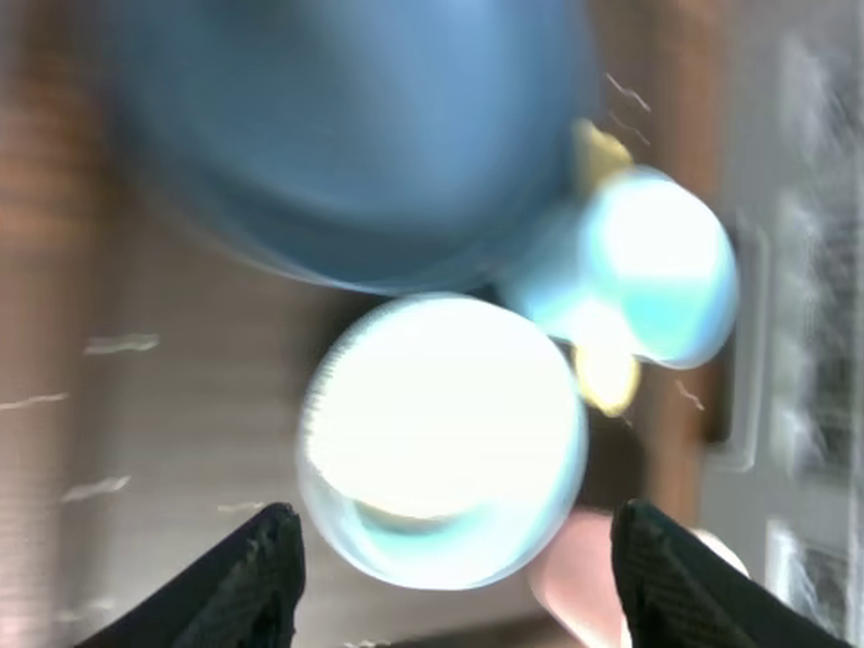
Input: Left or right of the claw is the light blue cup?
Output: For the light blue cup, it's right.
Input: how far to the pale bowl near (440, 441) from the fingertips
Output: Approximately 18.9 cm.
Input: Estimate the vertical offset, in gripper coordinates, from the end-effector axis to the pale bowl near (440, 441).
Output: Shift 10.3 cm down.
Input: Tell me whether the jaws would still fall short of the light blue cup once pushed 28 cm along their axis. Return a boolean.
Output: false
